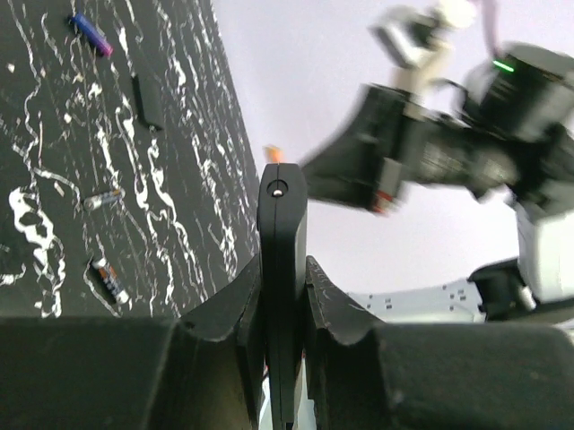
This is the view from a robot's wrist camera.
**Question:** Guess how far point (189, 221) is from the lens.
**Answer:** ~44.4 centimetres

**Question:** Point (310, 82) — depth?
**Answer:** ~79.1 centimetres

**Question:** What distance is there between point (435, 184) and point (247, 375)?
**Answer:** ~27.7 centimetres

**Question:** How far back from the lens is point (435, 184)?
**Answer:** ~31.0 centimetres

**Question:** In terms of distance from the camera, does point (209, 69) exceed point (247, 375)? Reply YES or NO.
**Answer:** YES

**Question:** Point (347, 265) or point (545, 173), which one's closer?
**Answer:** point (545, 173)

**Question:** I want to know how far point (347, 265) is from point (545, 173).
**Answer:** ~59.3 centimetres

